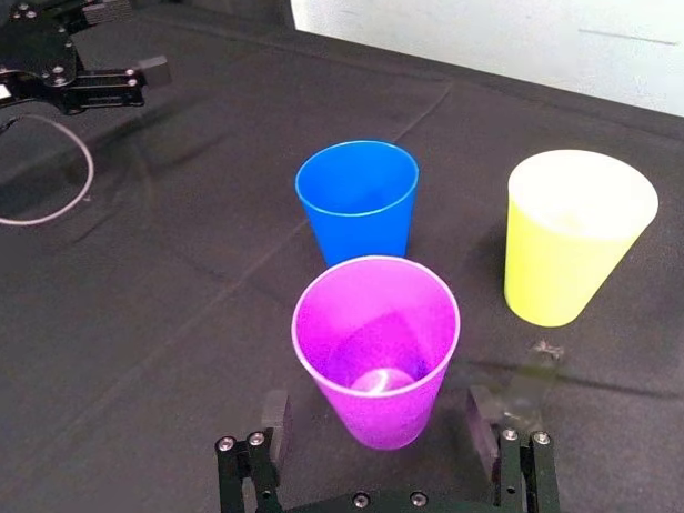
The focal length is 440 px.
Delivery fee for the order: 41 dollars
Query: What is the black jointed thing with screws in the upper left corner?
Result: Part of a robot arm
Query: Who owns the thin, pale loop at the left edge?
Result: The photo doesn't show who owns it.
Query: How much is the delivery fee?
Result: 41 dollars
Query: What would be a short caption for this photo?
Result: Three colorful cups on dark cloth
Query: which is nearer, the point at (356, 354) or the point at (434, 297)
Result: The point at (434, 297) is closest.
